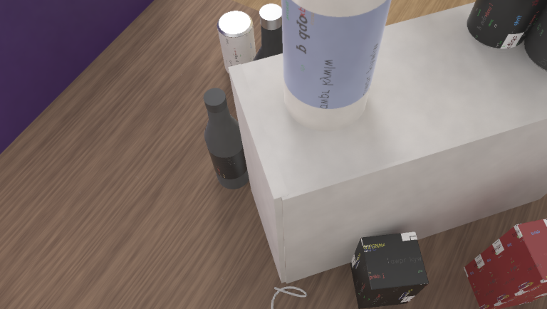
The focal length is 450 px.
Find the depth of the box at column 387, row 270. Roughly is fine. 0.58 m
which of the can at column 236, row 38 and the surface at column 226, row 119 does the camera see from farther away The can at column 236, row 38
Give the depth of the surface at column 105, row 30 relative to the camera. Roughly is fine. 0.94 m
